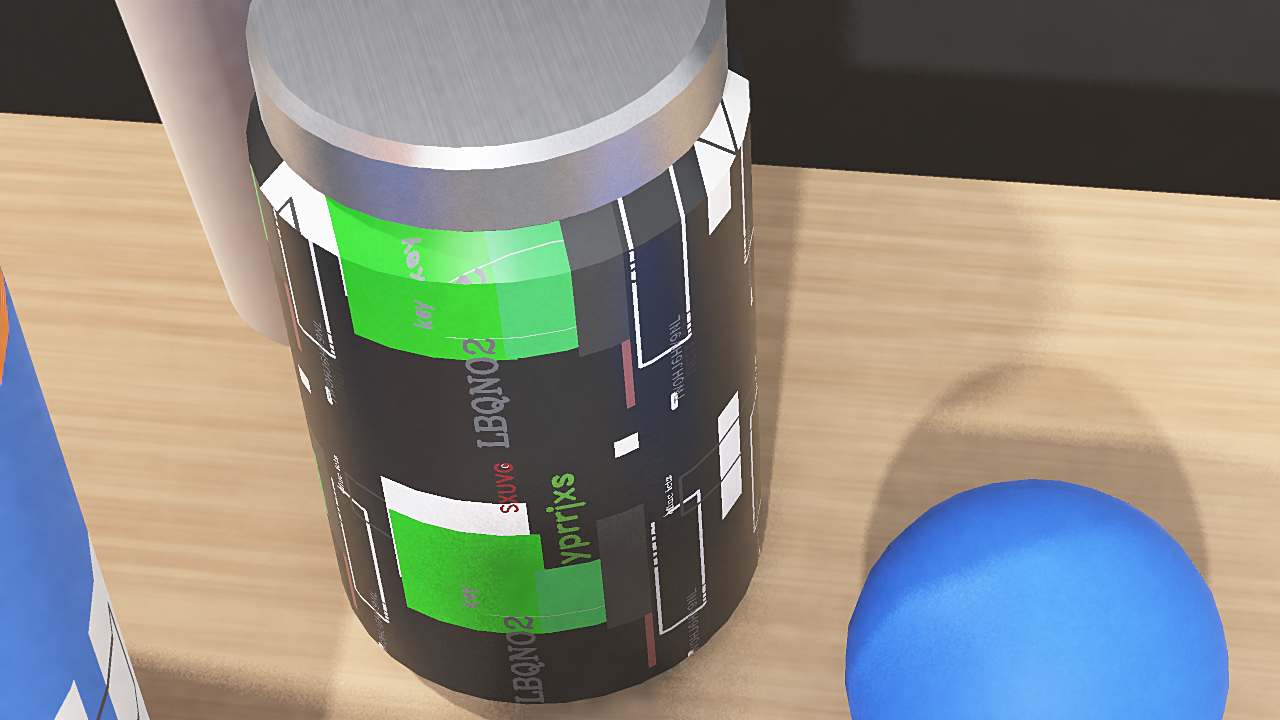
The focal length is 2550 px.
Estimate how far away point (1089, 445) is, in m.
0.450
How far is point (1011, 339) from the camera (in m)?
0.469
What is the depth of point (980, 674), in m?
0.357
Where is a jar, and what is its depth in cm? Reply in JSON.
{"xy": [519, 324], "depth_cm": 34.7}
